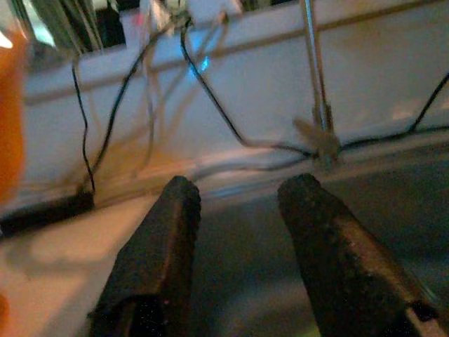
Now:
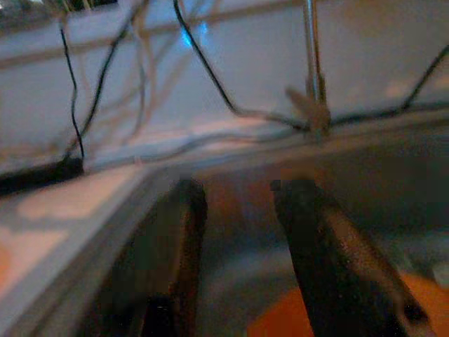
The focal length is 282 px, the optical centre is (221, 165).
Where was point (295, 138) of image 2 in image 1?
[305, 165]
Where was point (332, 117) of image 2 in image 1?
[340, 143]
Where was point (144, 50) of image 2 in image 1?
[153, 86]
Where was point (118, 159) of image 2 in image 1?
[128, 192]
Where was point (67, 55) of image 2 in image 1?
[78, 94]
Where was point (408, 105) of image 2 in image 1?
[413, 129]
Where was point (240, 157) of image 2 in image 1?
[251, 188]
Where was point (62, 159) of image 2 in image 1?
[73, 194]
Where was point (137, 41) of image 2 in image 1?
[146, 77]
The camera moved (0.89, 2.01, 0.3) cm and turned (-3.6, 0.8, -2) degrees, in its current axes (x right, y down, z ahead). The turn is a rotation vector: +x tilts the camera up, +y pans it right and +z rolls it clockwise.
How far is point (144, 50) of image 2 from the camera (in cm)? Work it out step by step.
Same point in image 1: (153, 86)
Lens distortion: small
Without the rotation = (153, 86) rotated by (3.6, -0.8, 2) degrees = (151, 64)
Parallax in y = 64 - 50 = 14 px
Pixels from centre = 64 - 165 = -101 px
Depth = (focal length × move down - pixels from centre × move ahead) / parallax = (282 × 2.01 - (-101) × 0.3) / 14 = (566.82 - (-30.3)) / 14 = 597.12 / 14 = 42.7 cm
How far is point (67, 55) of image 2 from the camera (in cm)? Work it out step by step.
Same point in image 1: (78, 94)
Lens distortion: small
Without the rotation = (78, 94) rotated by (3.6, -0.8, 2) degrees = (73, 69)
Parallax in y = 69 - 55 = 14 px
Pixels from centre = 69 - 165 = -96 px
Depth = (focal length × move down - pixels from centre × move ahead) / parallax = (282 × 2.01 - (-96) × 0.3) / 14 = (566.82 - (-28.8)) / 14 = 595.62 / 14 = 42.5 cm
